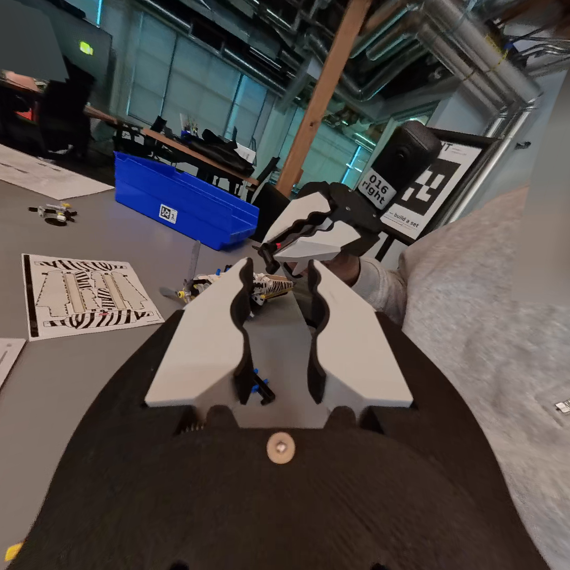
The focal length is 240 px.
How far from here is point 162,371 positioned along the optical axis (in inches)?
2.75

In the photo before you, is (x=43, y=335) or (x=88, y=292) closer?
(x=43, y=335)

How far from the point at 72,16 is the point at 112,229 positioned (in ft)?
21.455

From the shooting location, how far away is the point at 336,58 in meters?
2.393

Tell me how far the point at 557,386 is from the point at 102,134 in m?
5.431

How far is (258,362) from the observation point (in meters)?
0.282

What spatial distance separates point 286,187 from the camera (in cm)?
287.6

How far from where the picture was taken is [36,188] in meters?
0.432

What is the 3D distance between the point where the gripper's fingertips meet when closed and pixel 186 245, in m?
0.405

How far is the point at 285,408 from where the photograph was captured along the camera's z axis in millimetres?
240

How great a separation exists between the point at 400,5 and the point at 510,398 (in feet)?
9.740

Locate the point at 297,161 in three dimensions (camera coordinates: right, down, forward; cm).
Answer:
(14.5, -142.7, 275.4)

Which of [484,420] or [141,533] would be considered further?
[484,420]

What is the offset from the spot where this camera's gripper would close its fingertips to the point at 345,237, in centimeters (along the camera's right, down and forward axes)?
(5.5, -2.9, 6.6)

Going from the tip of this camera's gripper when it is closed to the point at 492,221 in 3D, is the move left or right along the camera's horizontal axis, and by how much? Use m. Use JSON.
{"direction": "right", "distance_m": 0.244}

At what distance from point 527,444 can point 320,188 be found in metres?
0.272

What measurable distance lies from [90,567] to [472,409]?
0.274 m

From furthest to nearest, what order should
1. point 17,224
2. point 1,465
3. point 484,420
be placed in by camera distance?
point 17,224 > point 484,420 > point 1,465

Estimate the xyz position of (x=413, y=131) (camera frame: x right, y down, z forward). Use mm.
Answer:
(111, -132, 206)

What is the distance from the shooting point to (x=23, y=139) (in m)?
1.642

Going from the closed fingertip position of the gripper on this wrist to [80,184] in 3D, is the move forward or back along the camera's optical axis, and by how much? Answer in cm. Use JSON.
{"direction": "forward", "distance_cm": 38.9}

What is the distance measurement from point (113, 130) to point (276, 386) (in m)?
5.207

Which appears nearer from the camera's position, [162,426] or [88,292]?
[162,426]

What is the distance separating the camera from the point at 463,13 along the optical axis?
1.803 m

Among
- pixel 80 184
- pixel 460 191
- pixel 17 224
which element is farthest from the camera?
pixel 460 191

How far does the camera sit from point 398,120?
11.719 feet

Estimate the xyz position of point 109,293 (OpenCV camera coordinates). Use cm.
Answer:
(-20.3, 1.0, 27.7)
